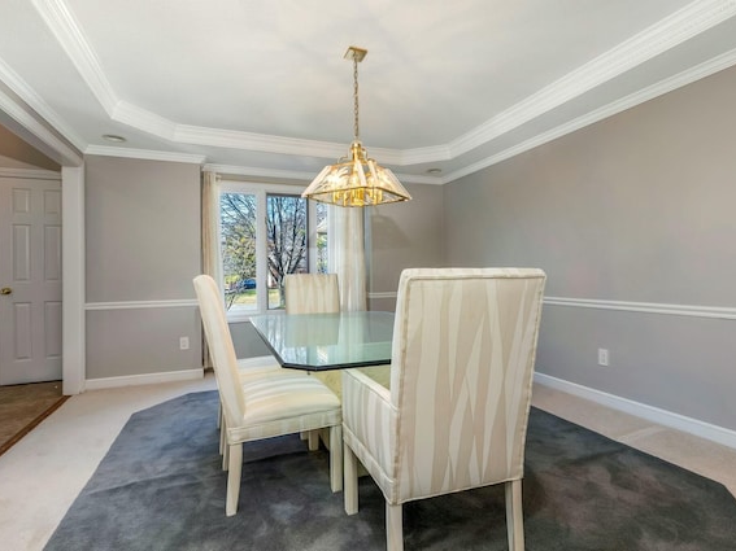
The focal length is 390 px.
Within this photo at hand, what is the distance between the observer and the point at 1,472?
2.02 m

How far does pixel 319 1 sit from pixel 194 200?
2.48 metres

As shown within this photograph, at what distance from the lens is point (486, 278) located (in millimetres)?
1167

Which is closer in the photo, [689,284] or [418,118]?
[689,284]

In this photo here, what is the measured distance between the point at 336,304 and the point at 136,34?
2.19m

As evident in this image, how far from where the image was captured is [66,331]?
3.37m

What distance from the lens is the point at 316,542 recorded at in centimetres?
147

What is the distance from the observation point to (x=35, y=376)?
3671 millimetres

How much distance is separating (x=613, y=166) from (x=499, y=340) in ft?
7.71

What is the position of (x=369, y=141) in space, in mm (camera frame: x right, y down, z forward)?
(12, -1312, 3867)

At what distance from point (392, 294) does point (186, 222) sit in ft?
7.75

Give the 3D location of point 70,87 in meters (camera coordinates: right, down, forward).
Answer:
(-1.81, -1.15, 2.40)

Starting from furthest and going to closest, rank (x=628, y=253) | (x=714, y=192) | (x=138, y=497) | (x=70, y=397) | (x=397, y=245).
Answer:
1. (x=397, y=245)
2. (x=70, y=397)
3. (x=628, y=253)
4. (x=714, y=192)
5. (x=138, y=497)

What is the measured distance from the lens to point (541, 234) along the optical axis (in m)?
3.47

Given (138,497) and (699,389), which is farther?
(699,389)

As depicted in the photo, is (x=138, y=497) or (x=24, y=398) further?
(x=24, y=398)

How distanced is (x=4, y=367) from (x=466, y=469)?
4.28 meters

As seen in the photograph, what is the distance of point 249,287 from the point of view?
4256mm

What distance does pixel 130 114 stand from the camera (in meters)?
2.99

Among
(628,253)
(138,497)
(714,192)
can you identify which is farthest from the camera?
(628,253)

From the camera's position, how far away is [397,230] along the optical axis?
4.71m

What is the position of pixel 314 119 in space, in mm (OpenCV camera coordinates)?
(-446, -1303, 3298)

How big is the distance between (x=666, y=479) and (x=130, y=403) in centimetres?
350
